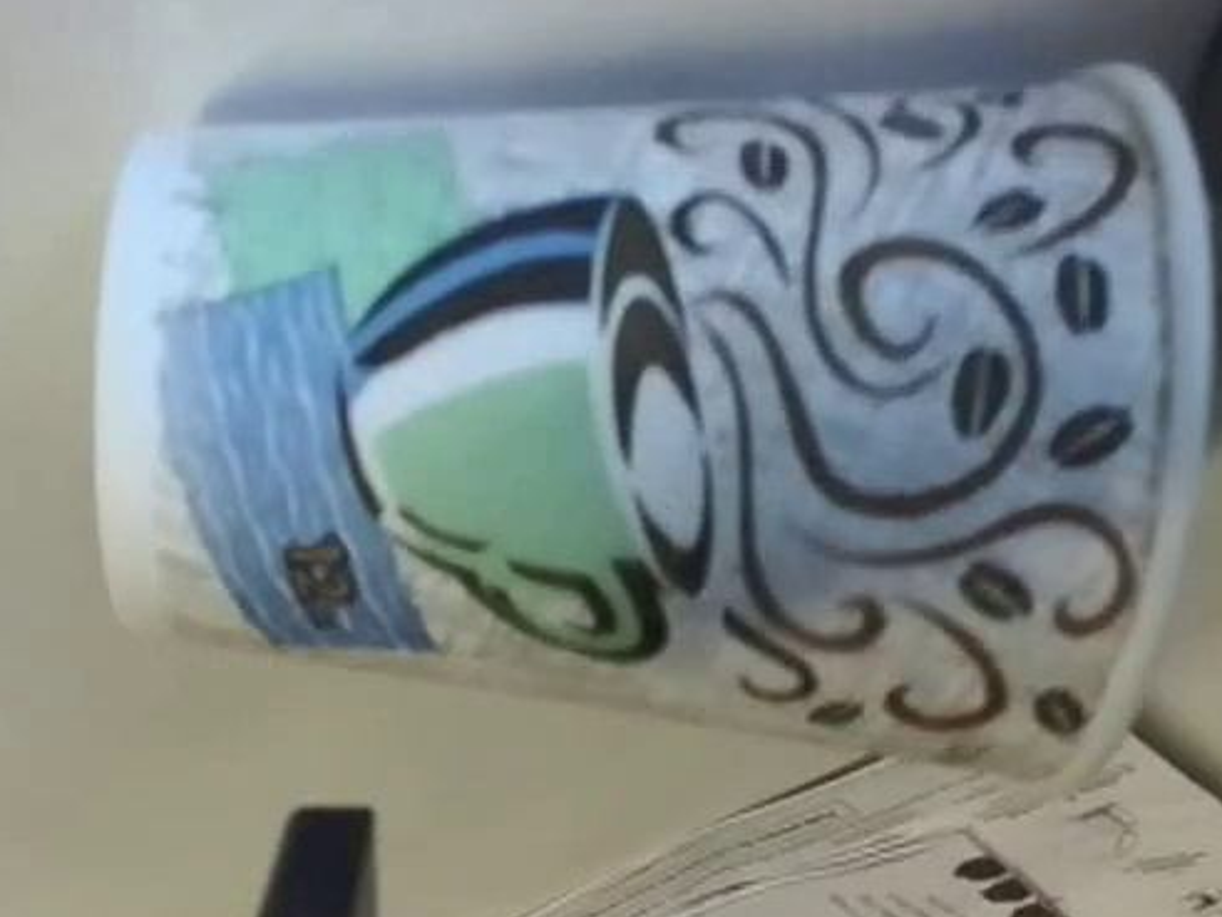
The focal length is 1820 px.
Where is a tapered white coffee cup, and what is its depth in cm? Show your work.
Position in the image: (632, 418)
Edges: (98, 426), (1208, 426)
Size in the image = 1208 - 98 = 1110 px
Actual size: about 12.4 cm
Depth = focal length * actual size / size in the image = 1820 * 12.4 / 1110 = 20.3 cm
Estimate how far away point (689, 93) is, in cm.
23.3
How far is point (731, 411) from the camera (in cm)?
19.5
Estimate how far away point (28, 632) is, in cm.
31.2
